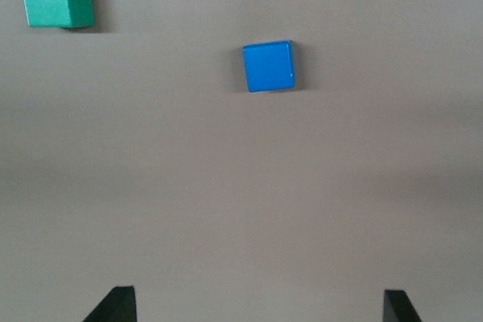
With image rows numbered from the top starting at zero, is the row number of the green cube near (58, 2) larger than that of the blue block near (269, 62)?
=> no
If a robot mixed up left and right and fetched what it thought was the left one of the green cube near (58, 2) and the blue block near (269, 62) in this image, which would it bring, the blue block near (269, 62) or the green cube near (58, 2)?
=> the blue block
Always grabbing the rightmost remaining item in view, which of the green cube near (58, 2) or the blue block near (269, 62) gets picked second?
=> the green cube
